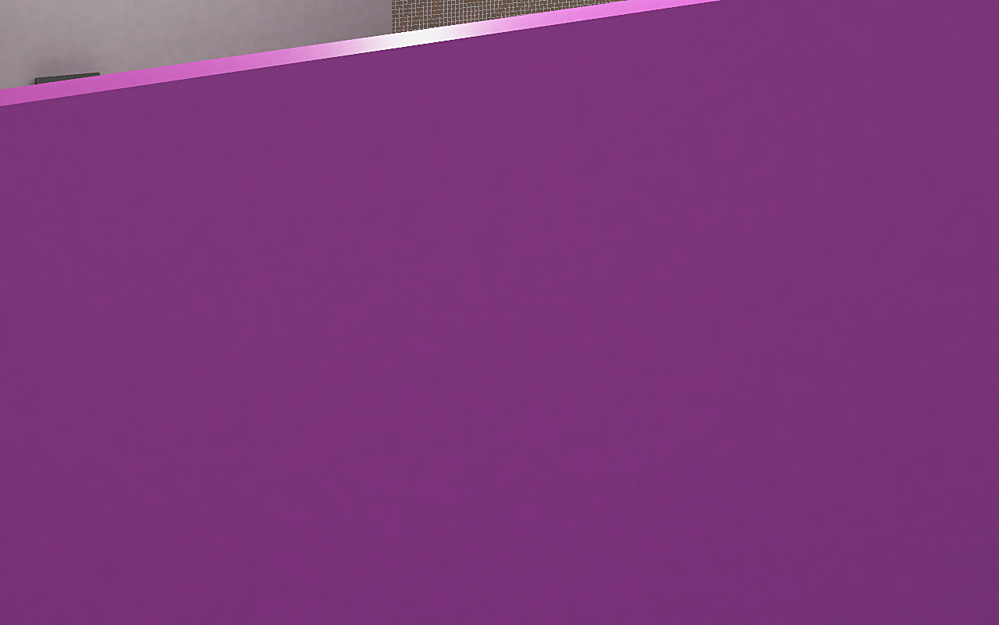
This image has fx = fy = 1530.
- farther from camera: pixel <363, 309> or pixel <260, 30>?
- In terms of distance to the camera, between pixel <363, 309> and pixel <260, 30> the larger belongs to pixel <260, 30>.
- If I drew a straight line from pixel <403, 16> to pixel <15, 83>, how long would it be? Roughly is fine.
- Measured in 3D, the distance from pixel <403, 16> to pixel <15, 83> is 3.6 metres.
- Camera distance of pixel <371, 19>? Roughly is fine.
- From where the picture was taken, pixel <371, 19> is about 1.4 metres away.
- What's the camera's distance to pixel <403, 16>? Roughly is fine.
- Pixel <403, 16> has a depth from the camera of 4.8 metres.
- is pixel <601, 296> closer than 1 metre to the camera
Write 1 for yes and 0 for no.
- 1
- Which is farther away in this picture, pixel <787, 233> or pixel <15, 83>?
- Of the pair pixel <787, 233> and pixel <15, 83>, the one farther out is pixel <15, 83>.
